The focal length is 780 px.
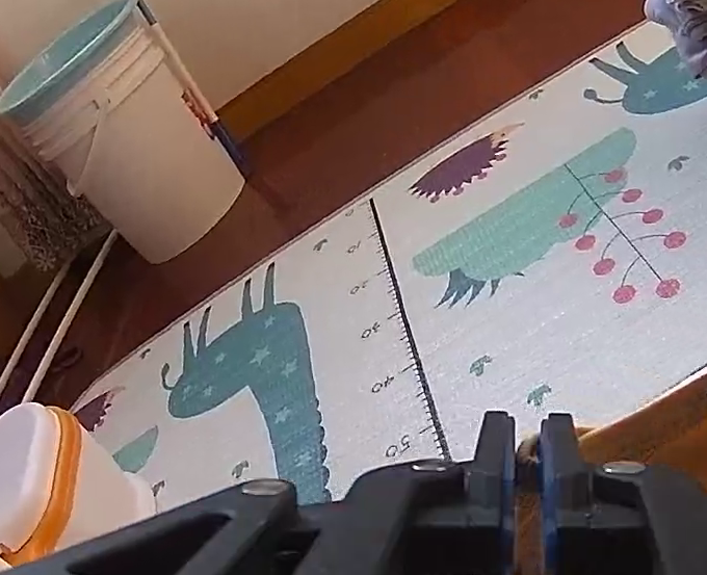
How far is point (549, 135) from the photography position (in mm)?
1012

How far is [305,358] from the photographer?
0.984 metres

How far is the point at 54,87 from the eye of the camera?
133.2 cm

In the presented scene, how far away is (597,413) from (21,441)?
0.661 m

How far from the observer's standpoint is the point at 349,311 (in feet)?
3.270

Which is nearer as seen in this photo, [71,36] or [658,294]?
[658,294]

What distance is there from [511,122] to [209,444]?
620mm

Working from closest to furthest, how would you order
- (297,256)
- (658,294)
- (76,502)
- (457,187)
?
(658,294) → (76,502) → (457,187) → (297,256)

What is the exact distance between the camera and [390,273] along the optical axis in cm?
100.1

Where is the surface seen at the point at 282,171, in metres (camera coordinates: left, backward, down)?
(0.144, -1.517, -0.227)

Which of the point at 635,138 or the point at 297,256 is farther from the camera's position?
the point at 297,256

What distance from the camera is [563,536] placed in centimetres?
9.5

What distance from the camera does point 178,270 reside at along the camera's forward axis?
1484mm

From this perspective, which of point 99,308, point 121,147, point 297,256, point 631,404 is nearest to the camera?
point 631,404

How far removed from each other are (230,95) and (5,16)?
585 mm

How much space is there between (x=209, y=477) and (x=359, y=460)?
240mm

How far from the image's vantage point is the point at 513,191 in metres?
0.963

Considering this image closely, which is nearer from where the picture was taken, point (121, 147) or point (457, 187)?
point (457, 187)

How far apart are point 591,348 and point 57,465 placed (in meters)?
0.604

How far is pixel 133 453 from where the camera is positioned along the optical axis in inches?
42.77

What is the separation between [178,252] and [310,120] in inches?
15.71

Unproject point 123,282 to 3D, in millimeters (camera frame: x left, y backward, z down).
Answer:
(501, -1625, -7)

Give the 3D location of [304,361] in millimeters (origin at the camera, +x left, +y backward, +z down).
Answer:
(64, -979, 93)
